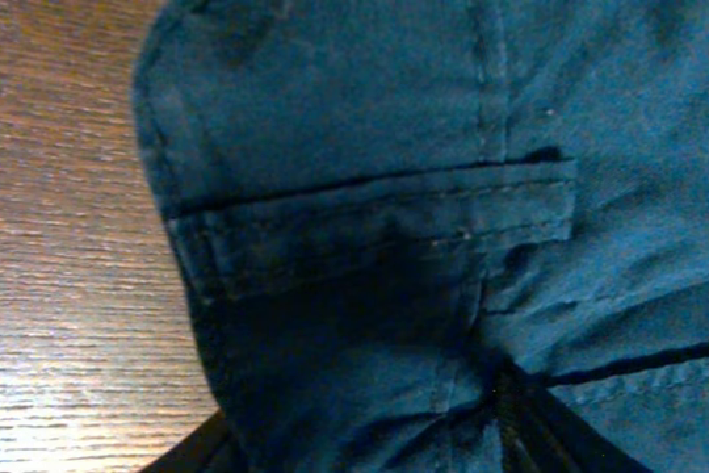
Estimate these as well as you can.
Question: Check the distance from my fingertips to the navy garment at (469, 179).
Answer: 5.0cm

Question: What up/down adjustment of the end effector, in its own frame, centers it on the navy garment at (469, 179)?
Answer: up by 4.1cm

